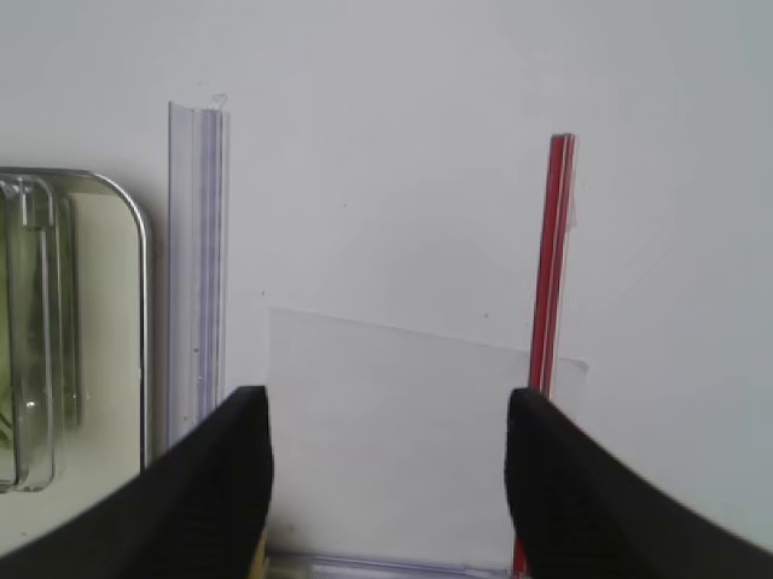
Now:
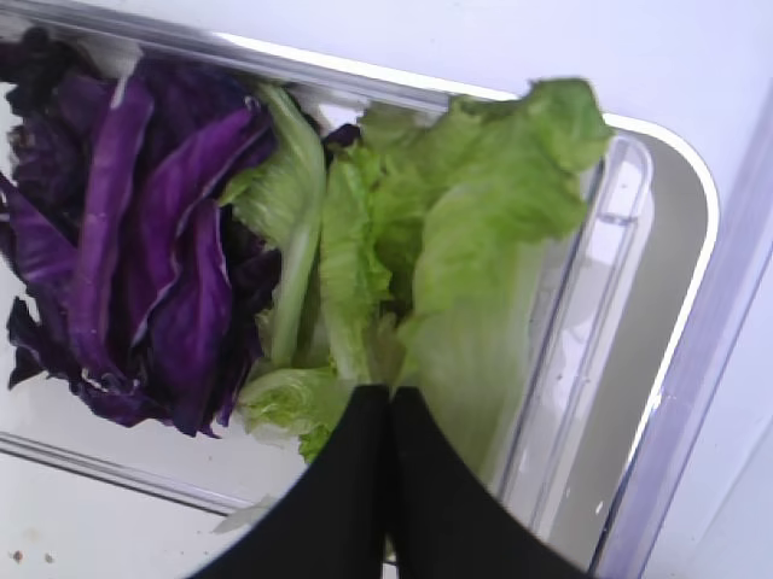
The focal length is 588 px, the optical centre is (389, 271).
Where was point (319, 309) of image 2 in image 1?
out of view
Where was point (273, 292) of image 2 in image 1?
out of view
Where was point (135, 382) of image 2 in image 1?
out of view
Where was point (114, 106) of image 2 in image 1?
out of view
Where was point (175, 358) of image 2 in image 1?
out of view
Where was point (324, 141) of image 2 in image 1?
out of view
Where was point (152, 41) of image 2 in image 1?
out of view
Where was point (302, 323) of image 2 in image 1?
out of view
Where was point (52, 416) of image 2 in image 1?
out of view
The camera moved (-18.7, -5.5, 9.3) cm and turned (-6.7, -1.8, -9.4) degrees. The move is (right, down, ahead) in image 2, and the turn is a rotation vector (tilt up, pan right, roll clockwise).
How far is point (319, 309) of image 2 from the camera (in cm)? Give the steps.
Match in image 1: out of view, so can't triangulate
Estimated depth ≈ 18.6 cm
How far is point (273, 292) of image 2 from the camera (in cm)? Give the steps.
Match in image 1: out of view, so can't triangulate
Estimated depth ≈ 18.7 cm
